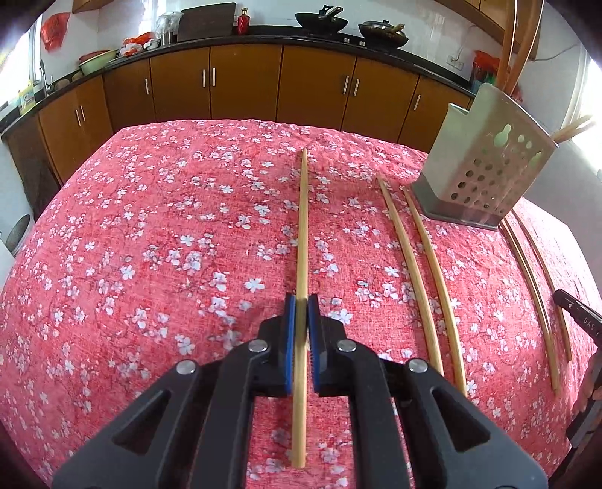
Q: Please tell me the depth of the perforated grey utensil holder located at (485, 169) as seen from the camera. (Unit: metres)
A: It's about 0.152 metres away.
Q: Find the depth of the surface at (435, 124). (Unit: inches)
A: 44.7 inches from the camera.
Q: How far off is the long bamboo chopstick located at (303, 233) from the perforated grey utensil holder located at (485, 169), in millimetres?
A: About 178 millimetres.
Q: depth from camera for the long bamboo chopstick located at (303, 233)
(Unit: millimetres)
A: Maybe 163 millimetres.
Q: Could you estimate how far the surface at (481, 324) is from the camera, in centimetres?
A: Approximately 13.3 centimetres.
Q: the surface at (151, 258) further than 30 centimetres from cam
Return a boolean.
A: false
